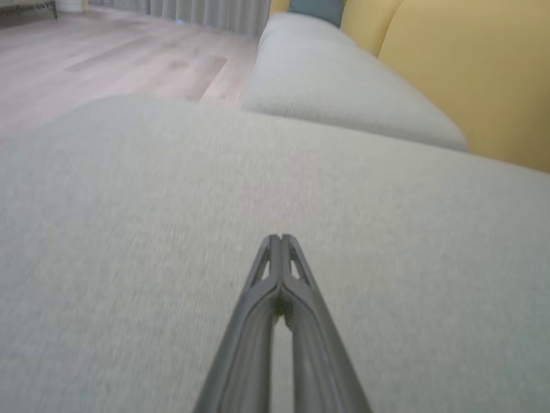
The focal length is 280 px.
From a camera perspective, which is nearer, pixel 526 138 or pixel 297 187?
pixel 297 187

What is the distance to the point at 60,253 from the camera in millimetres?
186

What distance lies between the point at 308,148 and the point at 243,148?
0.084 m

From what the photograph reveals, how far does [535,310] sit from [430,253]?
0.091 metres

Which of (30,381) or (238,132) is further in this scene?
(238,132)

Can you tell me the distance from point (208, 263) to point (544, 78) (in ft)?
2.539

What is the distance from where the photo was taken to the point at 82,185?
9.45 inches

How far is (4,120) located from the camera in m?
0.988

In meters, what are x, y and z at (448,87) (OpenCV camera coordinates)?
(0.538, -0.370, 0.863)

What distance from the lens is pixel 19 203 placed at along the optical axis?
0.216 m

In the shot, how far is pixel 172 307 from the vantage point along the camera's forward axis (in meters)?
0.171

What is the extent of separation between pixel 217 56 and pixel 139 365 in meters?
2.452

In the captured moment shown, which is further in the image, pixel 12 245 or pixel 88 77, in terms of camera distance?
pixel 88 77

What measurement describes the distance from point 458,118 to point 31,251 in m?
0.962

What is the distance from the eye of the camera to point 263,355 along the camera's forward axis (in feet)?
0.204

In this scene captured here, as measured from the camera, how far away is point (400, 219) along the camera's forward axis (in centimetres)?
26.6

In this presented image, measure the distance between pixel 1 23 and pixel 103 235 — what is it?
293.4cm

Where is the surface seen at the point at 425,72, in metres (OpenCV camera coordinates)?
(0.542, -0.483, 1.006)

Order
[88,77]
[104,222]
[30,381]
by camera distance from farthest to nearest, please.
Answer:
[88,77] > [104,222] > [30,381]

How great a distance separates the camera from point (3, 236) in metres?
0.190

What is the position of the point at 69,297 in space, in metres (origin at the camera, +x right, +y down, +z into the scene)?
(-0.125, 0.055, 0.165)

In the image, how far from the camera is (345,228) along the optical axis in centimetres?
24.6

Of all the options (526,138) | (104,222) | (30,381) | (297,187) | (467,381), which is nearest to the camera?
(30,381)
